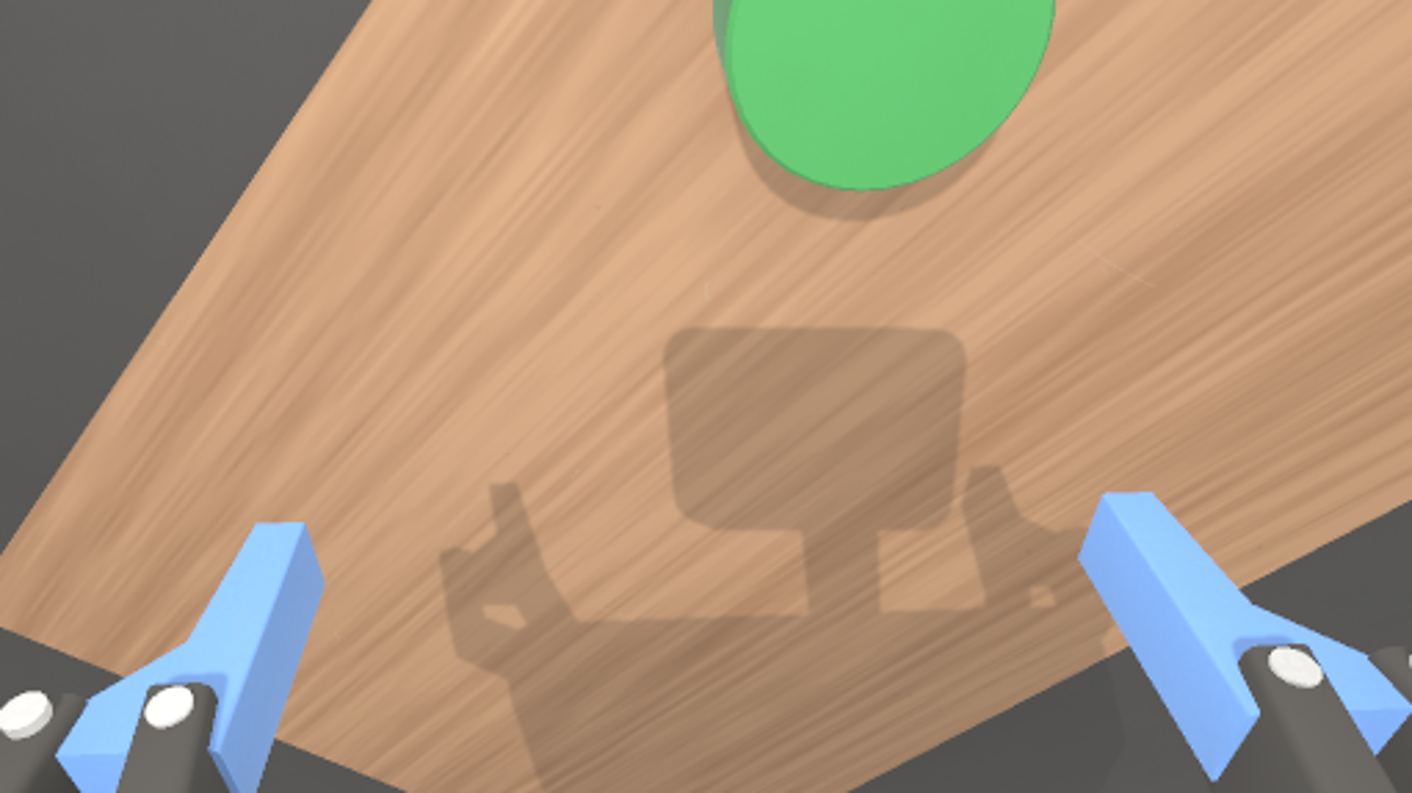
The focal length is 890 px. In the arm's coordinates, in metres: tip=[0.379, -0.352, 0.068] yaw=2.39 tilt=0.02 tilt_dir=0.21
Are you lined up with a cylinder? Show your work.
Cylinder: at (882, 12)
Spot straight below the gripper: (667, 221)
Offset right in the image ~ 0.034 m
Offset up in the image ~ 0.050 m
Image right, in the arm's axes = (cos(yaw), sin(yaw)) = (cos(2.39), sin(2.39)) = (-0.731, 0.683)
Image up, in the arm's axes = (-sin(yaw), cos(yaw)) = (-0.683, -0.731)
Move = offset right * image right + offset up * image up = 0.034 * (-0.731, 0.683) + 0.050 * (-0.683, -0.731) = (-0.059, -0.013) m
Target = tip + move = (0.379, -0.352) + (-0.059, -0.013) = (0.320, -0.365) m
Distance to move = sqrt((-0.059)**2 + (-0.013)**2) = 0.060 m
Lined up (within 0.02 m)? 0.060 >= 0.02, so no
